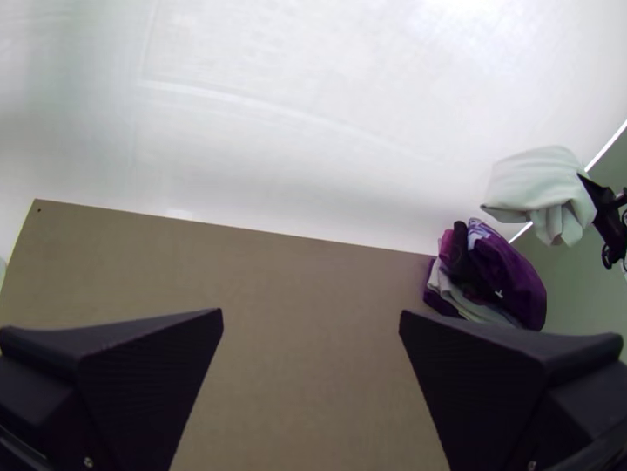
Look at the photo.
| viewer distance to pixel column 447, row 433 | 6.7 cm |
| viewer distance to pixel column 437, row 281 | 65.2 cm |
| viewer distance to pixel column 108, row 144 | 41.2 cm |
